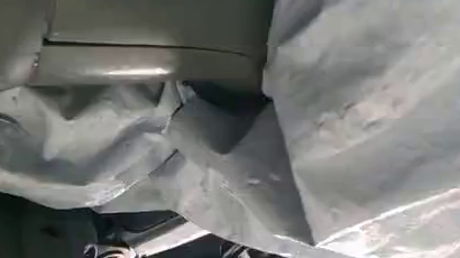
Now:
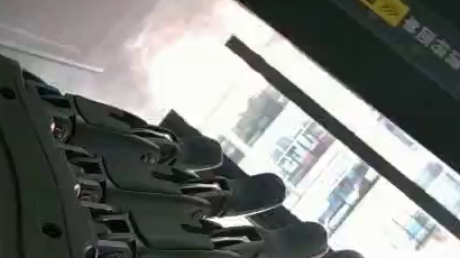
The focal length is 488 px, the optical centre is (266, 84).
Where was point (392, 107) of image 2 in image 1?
out of view
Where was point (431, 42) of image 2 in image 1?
out of view
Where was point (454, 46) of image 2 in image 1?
out of view
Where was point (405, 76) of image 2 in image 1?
out of view
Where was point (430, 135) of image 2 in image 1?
out of view
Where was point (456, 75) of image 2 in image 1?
out of view
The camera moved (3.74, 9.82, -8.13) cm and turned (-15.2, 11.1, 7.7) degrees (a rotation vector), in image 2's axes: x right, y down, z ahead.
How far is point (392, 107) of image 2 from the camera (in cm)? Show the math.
Same point in image 1: out of view, so can't triangulate
Depth ≈ 44.4 cm
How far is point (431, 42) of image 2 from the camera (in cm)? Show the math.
Same point in image 1: out of view, so can't triangulate
Depth ≈ 44.3 cm
